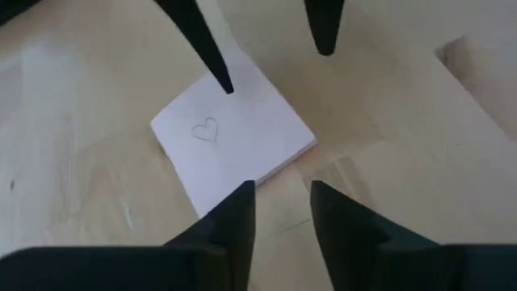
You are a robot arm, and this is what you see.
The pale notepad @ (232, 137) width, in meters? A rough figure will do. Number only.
0.07
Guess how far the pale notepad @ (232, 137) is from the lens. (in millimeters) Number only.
142
